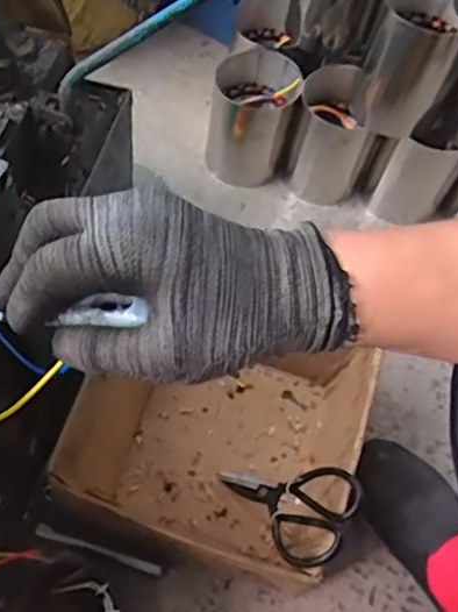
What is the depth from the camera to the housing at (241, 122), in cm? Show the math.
Edges: (272, 49), (226, 184)
Actual size parallel to the image plane ≈ 21.5 cm
Size in pixels = √((272 − 226)² + (184 − 49)²) = 143 px
Focal length ≈ 680 px
Distance = focal length × actual size / size in pixels = 680 × 21.5 / 143 = 102.2 cm
